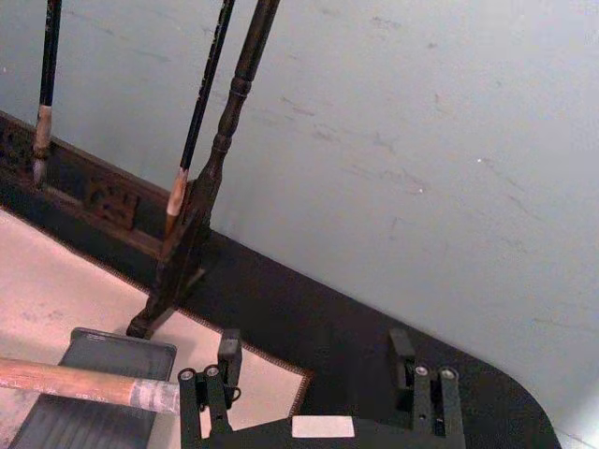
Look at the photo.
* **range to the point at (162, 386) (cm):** 18.1
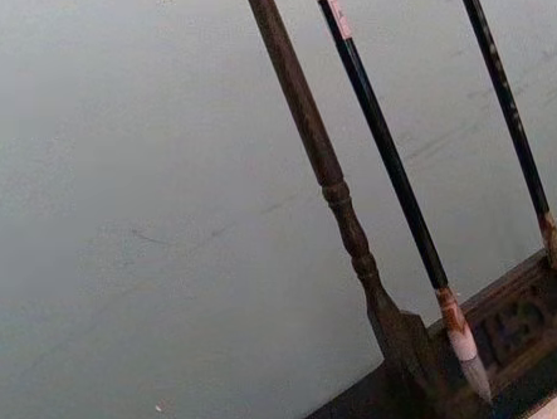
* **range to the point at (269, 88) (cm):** 37.4
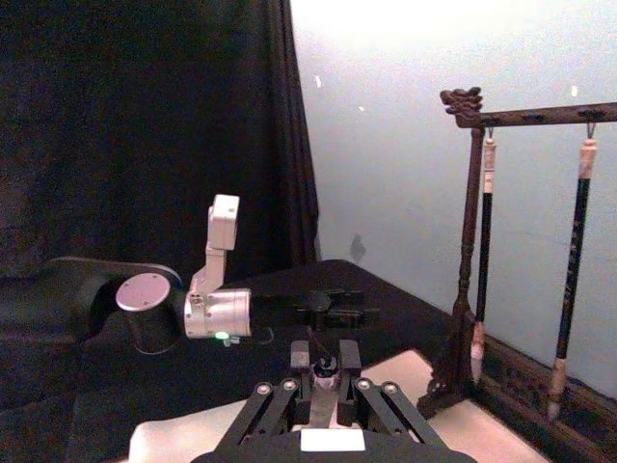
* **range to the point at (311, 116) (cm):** 100.8
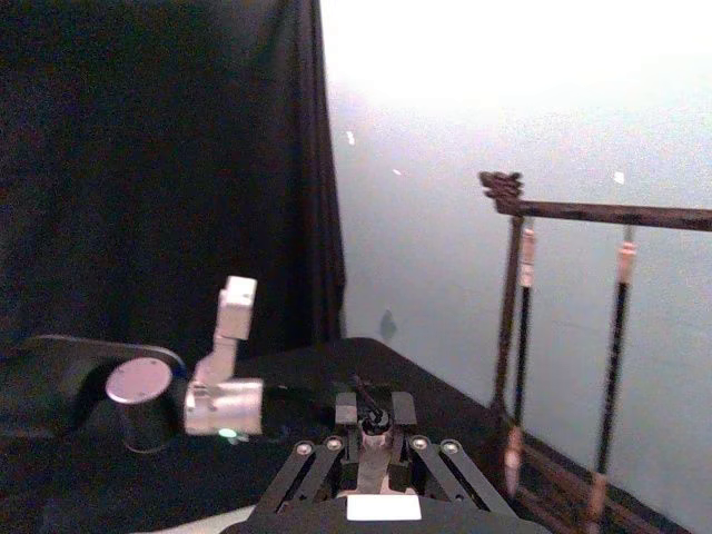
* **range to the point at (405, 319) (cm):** 88.4
